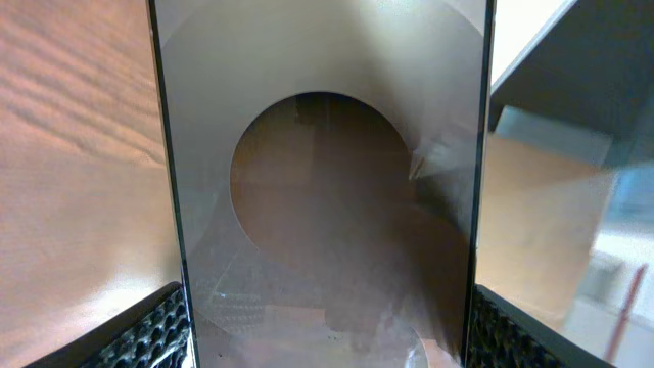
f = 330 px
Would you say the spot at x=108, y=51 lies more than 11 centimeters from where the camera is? yes
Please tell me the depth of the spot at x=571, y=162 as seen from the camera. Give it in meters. 0.863 meters
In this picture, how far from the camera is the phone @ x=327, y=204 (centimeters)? 8.9 centimeters
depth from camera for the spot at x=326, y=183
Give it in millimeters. 88 millimeters
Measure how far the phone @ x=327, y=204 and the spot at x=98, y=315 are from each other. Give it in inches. 16.1 inches
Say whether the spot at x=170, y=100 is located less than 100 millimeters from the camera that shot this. yes
